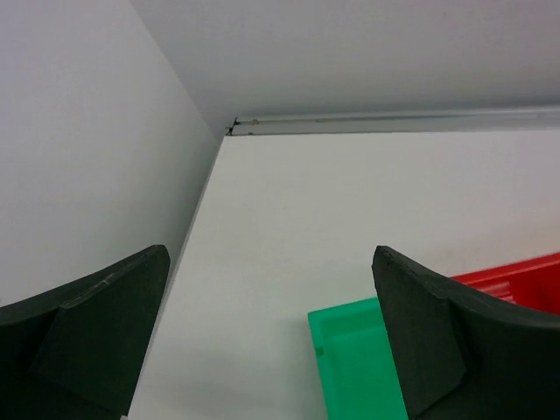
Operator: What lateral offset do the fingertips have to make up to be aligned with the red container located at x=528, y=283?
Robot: Right by 22.6 centimeters.
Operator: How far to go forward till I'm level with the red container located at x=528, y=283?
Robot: Roughly 6.1 centimeters.
